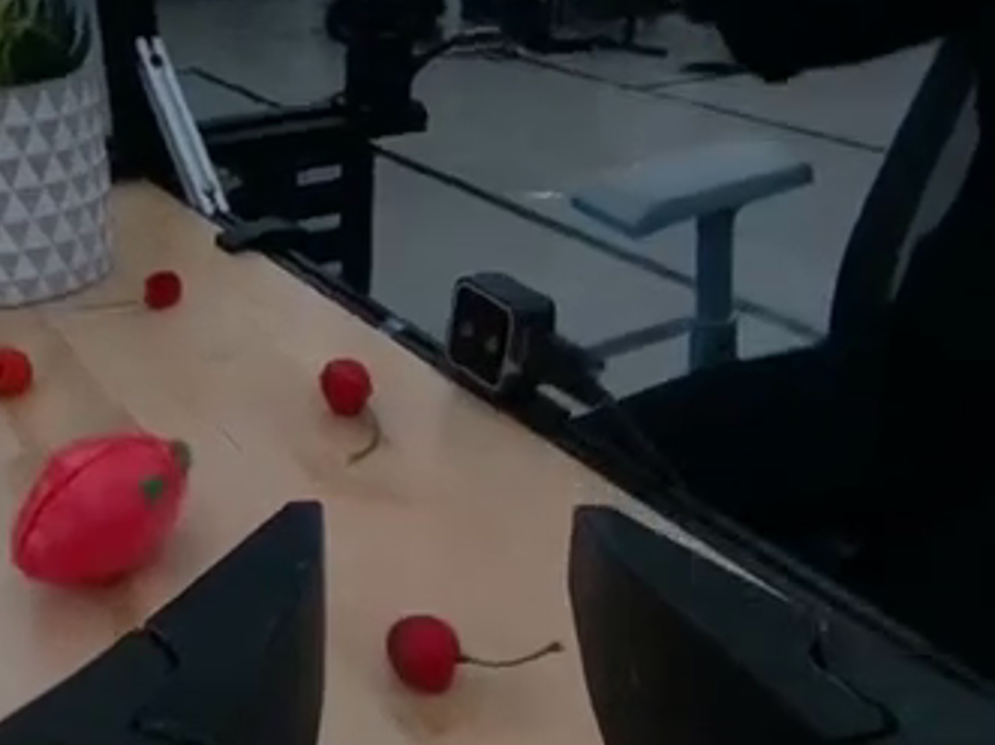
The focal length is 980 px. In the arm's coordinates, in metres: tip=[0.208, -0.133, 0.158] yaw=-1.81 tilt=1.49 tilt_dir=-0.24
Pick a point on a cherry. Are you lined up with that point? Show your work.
Cherry: pixel (425, 644)
Spot straight below the gripper: below the picture
Offset right in the picture ~ 0.010 m
Offset up in the picture ~ 0.158 m
Picture right, in the arm's axes = (cos(yaw), sin(yaw)) = (cos(-1.81), sin(-1.81)) = (-0.237, -0.972)
Picture up, in the arm's axes = (-sin(yaw), cos(yaw)) = (0.972, -0.237)
Move = offset right * picture right + offset up * picture up = 0.010 * (-0.237, -0.972) + 0.158 * (0.972, -0.237) = (0.151, -0.047) m
Goal = tip + move = (0.208, -0.133) + (0.151, -0.047) = (0.359, -0.180) m
Distance to move = sqrt(0.151**2 + (-0.047)**2) = 0.158 m
Lined up (within 0.02 m)? 0.158 >= 0.02, so no
